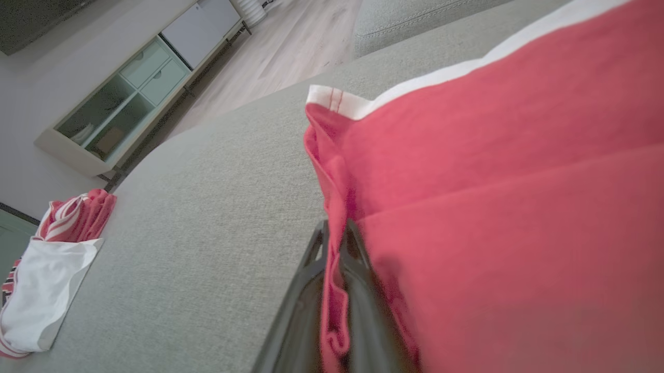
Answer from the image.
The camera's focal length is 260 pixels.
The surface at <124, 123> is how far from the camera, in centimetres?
176 centimetres
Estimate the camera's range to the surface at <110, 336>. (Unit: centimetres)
19 centimetres
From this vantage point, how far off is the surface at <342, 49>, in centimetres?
128 centimetres
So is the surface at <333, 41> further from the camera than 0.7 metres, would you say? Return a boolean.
True
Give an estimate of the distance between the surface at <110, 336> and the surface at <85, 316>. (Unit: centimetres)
7 centimetres
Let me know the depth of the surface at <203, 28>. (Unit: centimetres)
209 centimetres
